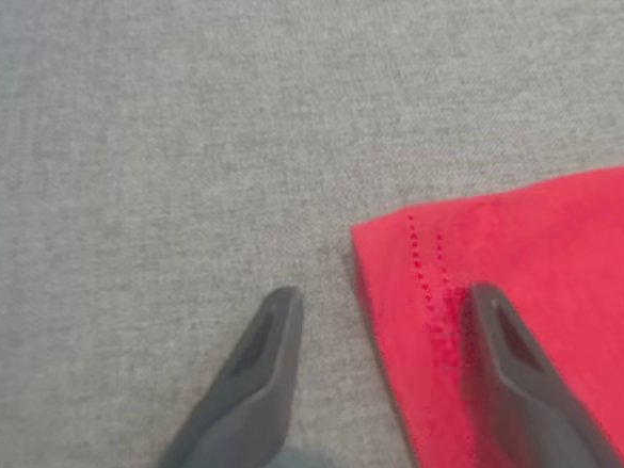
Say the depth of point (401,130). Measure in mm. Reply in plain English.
The photo places point (401,130) at a depth of 119 mm.
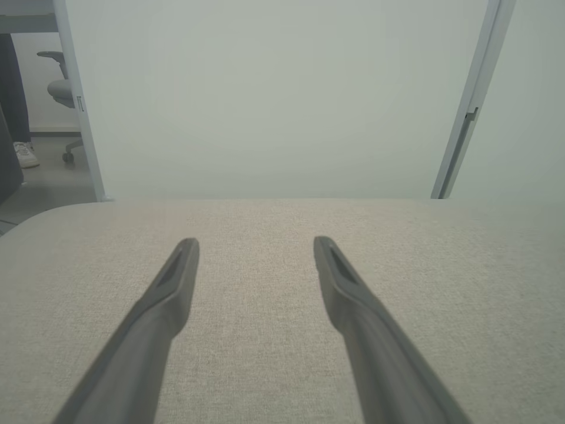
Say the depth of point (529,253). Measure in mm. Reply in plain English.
The photo places point (529,253) at a depth of 387 mm.
